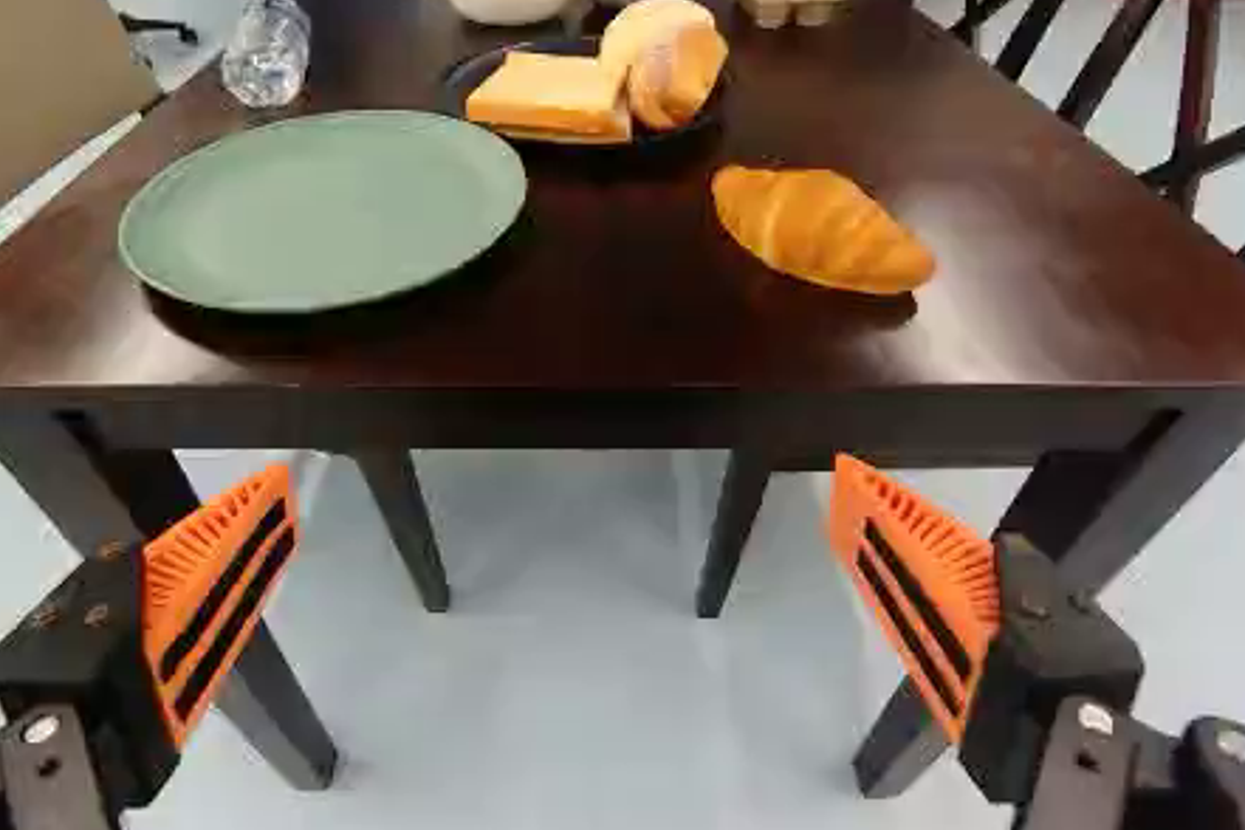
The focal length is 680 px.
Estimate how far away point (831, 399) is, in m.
0.330
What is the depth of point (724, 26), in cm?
74.6
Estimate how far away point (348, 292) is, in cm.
37.0
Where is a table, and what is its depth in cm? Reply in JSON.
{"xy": [625, 354], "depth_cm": 34.5}
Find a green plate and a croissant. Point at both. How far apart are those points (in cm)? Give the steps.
Green plate: pixel (328, 210), depth ≈ 44.4 cm
Croissant: pixel (820, 227), depth ≈ 37.5 cm
Difference across the image ≈ 29.7 cm
Depth difference = 44.4 − 37.5 = 6.9 cm
Straight-line distance = √(difference across the image² + depth difference²) = √(29.7² + 6.9²) = 30.5 cm
